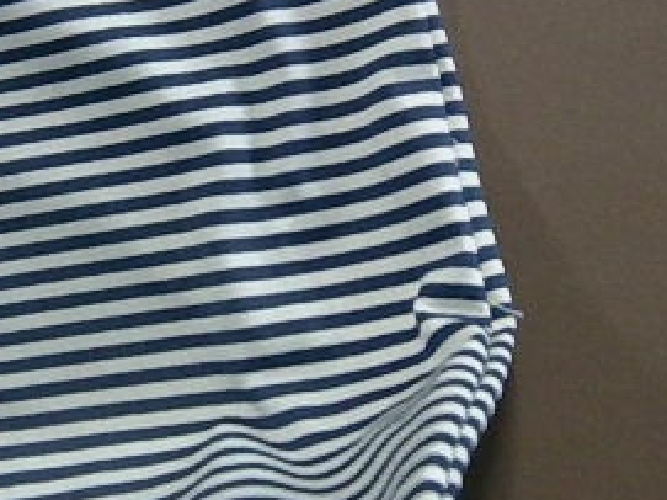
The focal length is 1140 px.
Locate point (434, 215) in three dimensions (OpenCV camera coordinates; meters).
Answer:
(0.021, -0.007, 0.235)

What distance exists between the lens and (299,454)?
23.3cm

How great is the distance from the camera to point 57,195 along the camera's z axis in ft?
0.81

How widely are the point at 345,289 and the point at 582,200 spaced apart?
5.3 cm

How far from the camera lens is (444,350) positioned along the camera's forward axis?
233mm

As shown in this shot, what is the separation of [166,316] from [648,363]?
0.10 m

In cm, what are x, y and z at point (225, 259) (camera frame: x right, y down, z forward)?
(-2.3, 0.2, 24.1)

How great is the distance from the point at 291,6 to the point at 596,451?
0.372 ft

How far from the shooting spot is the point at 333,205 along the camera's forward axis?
0.24m

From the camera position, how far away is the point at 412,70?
23.5 centimetres

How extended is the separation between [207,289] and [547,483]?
0.268 ft

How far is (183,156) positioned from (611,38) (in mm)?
93

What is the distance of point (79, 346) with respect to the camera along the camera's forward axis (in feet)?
0.82

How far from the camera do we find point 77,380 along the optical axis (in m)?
0.25

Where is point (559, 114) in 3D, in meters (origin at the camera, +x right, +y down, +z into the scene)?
(0.047, -0.028, 0.236)

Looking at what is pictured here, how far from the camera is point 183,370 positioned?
24.5 cm

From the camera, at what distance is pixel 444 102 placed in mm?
237

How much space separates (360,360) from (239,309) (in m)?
0.03
